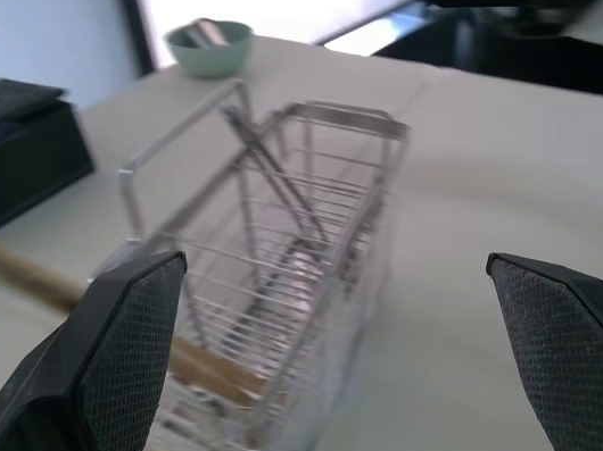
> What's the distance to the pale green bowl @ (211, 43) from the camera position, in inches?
28.6 in
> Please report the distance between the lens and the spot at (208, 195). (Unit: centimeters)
23.0 cm
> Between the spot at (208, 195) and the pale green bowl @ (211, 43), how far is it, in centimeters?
57.9 cm
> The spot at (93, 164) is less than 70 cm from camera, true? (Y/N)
Y
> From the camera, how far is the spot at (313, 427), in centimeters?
27.8 cm
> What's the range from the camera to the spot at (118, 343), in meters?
0.067 m
